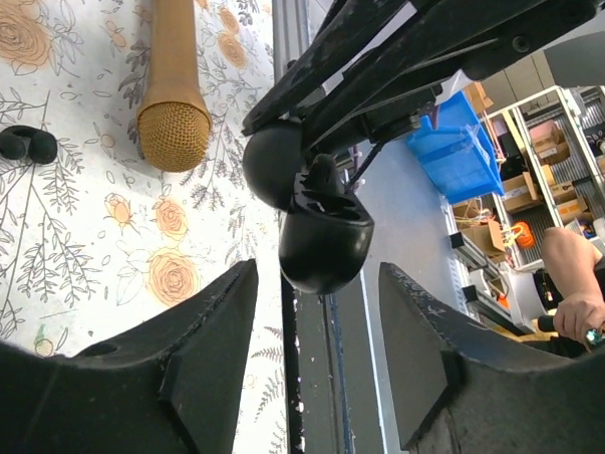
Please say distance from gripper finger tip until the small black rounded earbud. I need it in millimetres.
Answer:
185 mm
